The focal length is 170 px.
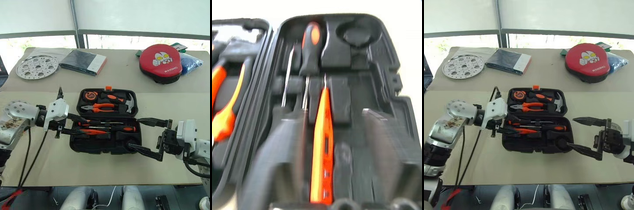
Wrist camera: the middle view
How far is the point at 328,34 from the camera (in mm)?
221

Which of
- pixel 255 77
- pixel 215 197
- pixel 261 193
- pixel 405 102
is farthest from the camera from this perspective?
pixel 255 77

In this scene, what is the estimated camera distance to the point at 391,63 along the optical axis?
0.591 feet

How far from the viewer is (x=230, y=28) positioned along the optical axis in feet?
0.811

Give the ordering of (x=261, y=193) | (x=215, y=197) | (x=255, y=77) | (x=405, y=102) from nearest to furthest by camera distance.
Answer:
(x=261, y=193), (x=215, y=197), (x=405, y=102), (x=255, y=77)

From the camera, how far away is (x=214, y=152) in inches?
5.81

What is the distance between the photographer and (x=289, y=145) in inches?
2.97

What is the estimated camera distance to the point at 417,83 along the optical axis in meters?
0.202

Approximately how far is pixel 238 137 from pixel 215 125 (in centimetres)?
2.8

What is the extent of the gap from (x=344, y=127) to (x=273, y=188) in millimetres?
106

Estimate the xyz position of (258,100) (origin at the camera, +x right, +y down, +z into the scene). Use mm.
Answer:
(-56, -5, 168)

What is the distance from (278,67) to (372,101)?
4.36 inches

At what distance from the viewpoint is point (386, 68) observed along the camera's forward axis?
0.174 m

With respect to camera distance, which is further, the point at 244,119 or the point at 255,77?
the point at 255,77

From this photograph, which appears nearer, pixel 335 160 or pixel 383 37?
pixel 335 160

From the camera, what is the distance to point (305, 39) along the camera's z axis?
0.218 metres

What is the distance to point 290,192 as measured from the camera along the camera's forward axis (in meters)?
0.079

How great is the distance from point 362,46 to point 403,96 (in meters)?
0.091

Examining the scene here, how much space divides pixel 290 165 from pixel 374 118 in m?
0.045

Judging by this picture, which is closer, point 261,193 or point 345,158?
point 261,193

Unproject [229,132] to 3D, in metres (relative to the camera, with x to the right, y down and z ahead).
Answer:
(-0.078, 0.025, 0.157)

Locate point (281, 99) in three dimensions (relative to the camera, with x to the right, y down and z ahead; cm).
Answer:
(-3.6, -0.6, 17.8)

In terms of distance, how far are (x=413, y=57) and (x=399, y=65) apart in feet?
0.228
